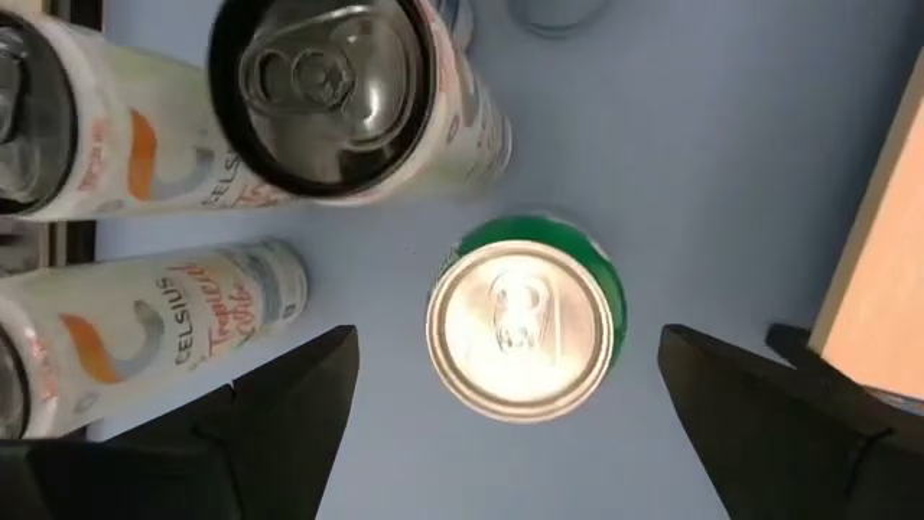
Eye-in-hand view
To line the gripper up with the silver can at column 364, row 122 in its own frame, it must move 2.0 inches up.
Relative to my fingers, the silver can at column 364, row 122 is on my left.
